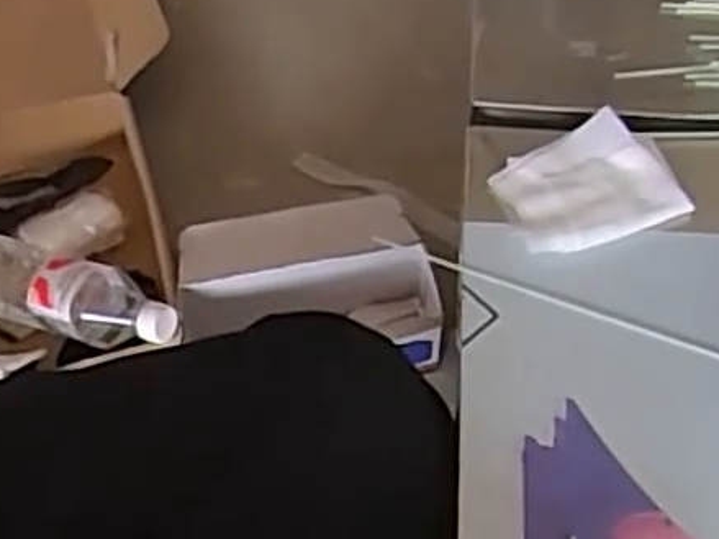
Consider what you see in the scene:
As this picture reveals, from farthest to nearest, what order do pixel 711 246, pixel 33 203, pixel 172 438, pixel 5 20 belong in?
1. pixel 5 20
2. pixel 33 203
3. pixel 711 246
4. pixel 172 438

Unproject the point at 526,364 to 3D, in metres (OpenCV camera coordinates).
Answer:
(0.070, 0.040, 0.431)

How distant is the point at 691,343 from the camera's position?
0.43 m

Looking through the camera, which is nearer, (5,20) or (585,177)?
(585,177)

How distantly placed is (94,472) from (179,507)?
0.117 ft

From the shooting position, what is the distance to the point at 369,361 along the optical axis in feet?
1.39

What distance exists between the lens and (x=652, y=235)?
463 millimetres

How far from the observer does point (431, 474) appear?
42.5 cm

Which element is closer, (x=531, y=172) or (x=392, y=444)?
(x=392, y=444)

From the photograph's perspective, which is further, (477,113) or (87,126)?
(87,126)

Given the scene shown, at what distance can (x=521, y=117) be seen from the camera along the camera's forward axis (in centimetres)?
49.8

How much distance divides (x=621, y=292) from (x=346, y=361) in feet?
0.41

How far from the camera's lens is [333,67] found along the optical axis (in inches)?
45.92

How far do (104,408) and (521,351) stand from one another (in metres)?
0.17

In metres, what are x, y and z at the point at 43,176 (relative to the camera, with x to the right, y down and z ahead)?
(-0.304, -0.090, 1.029)

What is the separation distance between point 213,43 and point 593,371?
83.1 centimetres

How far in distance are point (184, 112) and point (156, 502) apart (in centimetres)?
70.1

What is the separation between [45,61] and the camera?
1.08 metres

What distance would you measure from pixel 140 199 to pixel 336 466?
66.7cm

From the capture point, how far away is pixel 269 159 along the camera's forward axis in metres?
1.06

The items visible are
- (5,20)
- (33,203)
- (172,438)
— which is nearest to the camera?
(172,438)

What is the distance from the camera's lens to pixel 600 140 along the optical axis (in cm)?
48.2

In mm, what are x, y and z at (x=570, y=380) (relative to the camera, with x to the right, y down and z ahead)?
(87, 46, 426)
